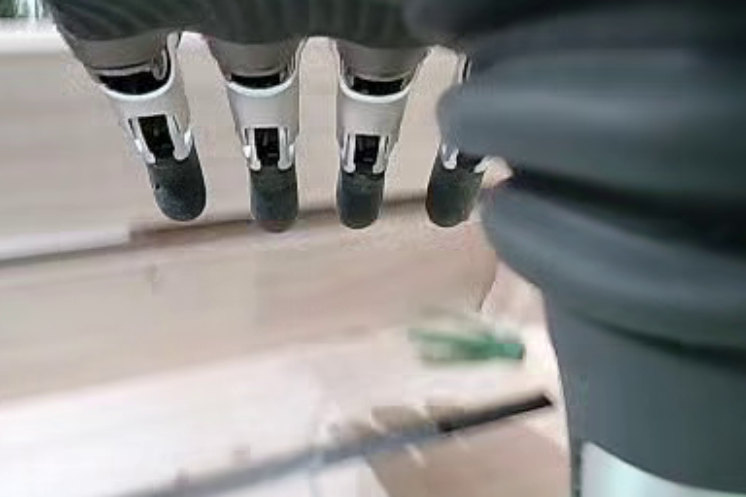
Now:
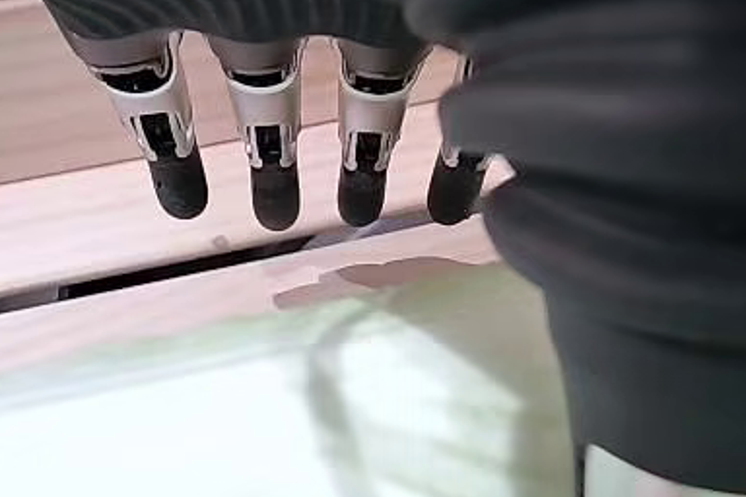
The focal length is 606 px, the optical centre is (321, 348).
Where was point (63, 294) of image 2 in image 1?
out of view
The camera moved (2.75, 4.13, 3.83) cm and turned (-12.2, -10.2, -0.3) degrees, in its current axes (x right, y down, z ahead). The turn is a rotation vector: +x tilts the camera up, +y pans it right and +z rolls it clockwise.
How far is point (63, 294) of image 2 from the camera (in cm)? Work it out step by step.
Match in image 1: out of view, so can't triangulate
Depth by eye ≈ 24.4 cm
